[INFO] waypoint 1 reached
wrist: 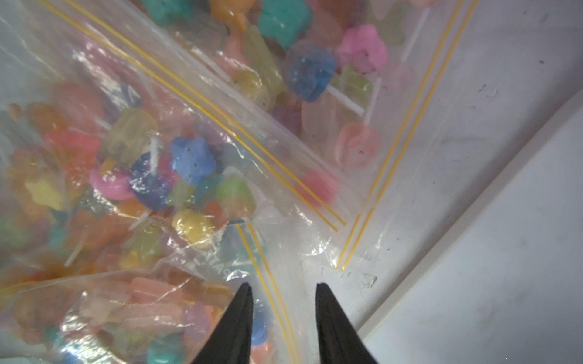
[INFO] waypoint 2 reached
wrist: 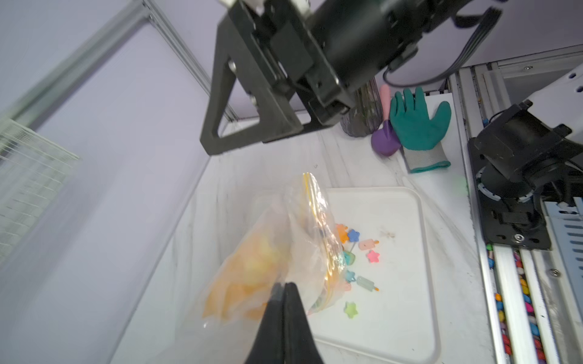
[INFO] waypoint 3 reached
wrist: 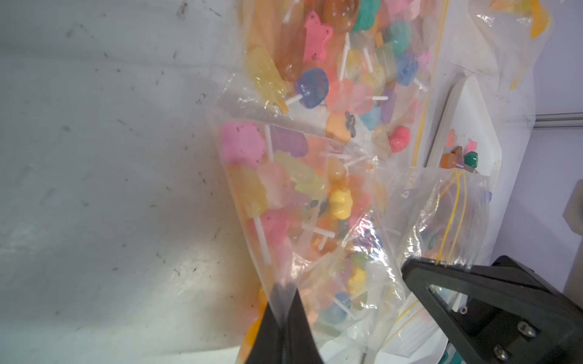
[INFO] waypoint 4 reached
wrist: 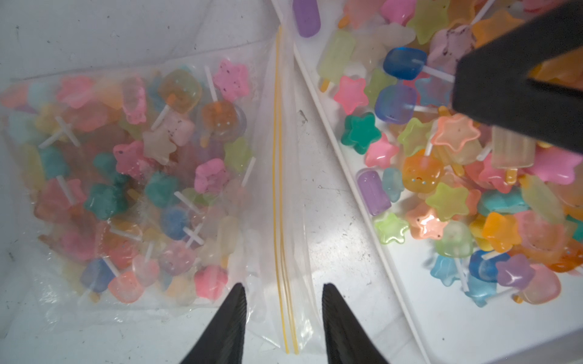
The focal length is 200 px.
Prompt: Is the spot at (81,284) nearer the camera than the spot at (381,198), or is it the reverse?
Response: The spot at (381,198) is closest.

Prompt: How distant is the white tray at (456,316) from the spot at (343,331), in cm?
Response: The distance is about 13.9 cm.

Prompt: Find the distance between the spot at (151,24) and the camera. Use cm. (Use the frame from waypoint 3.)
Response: The spot at (151,24) sits about 8.6 cm away.

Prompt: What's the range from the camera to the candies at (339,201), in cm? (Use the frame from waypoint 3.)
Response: About 14.2 cm.

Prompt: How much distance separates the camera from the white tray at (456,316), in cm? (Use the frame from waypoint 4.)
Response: 14.7 cm or so.

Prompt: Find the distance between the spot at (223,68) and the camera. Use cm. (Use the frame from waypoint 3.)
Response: Somewhere near 10.2 cm.

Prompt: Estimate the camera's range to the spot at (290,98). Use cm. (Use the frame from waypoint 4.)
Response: It's roughly 13.8 cm from the lens.

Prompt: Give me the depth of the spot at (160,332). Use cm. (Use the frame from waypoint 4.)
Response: It's about 16.4 cm away.

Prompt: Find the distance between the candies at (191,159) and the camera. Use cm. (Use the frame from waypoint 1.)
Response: It's about 10.0 cm away.

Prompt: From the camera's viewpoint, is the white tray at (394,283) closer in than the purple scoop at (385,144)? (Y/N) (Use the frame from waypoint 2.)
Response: Y.

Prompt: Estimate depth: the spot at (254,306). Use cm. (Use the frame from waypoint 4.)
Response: Roughly 15.3 cm from the viewpoint.

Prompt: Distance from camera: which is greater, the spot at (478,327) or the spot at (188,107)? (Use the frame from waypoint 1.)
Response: The spot at (478,327) is the more distant one.

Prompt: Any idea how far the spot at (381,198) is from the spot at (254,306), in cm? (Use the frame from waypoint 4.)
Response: The distance is about 11.8 cm.

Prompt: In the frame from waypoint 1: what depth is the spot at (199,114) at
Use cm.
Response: About 9.4 cm from the camera.

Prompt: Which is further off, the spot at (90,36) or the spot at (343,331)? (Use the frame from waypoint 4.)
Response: The spot at (90,36) is further away.

